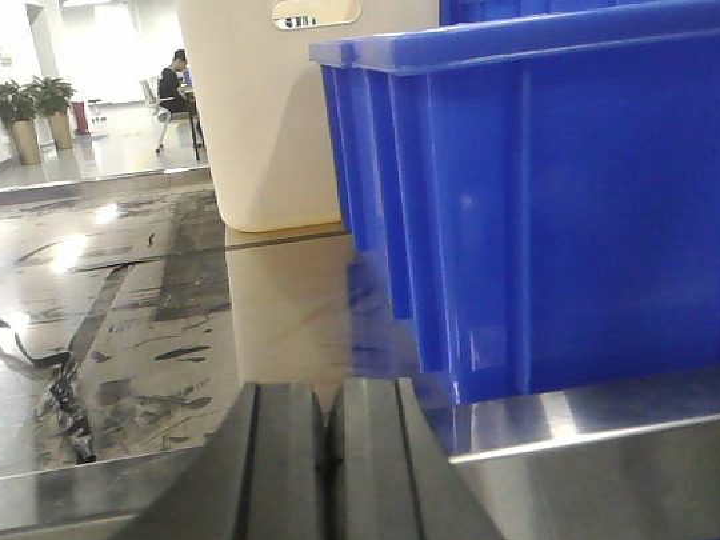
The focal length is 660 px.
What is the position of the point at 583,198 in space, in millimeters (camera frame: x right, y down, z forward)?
(90, -29, 272)

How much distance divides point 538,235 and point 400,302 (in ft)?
0.41

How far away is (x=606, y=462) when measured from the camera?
0.861ft

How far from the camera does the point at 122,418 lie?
0.33 m

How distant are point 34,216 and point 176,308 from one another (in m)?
0.46

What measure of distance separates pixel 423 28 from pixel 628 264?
38.3 cm

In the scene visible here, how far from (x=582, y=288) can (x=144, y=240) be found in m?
0.49

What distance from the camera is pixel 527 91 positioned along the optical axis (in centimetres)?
24.8

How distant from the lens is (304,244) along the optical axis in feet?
1.94

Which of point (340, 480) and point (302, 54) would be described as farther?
point (302, 54)

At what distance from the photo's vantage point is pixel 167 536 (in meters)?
0.07

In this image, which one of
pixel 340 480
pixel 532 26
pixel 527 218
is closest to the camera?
pixel 340 480

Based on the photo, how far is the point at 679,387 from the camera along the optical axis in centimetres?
28.7

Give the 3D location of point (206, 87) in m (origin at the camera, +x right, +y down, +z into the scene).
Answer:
(-0.140, -0.166, 0.590)

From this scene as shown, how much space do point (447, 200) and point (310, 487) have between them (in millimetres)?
197

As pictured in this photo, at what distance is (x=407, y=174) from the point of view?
11.15 inches

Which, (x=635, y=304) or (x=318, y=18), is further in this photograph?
(x=318, y=18)

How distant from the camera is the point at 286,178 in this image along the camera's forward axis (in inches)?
24.37

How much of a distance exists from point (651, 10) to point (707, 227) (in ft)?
0.32

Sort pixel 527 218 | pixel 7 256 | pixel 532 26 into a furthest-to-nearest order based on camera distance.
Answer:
pixel 7 256, pixel 527 218, pixel 532 26

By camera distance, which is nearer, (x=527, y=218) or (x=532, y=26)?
(x=532, y=26)

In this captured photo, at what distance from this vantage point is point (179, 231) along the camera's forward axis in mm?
679

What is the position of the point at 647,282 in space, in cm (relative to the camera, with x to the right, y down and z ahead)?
(12.2, 0.5, 29.0)
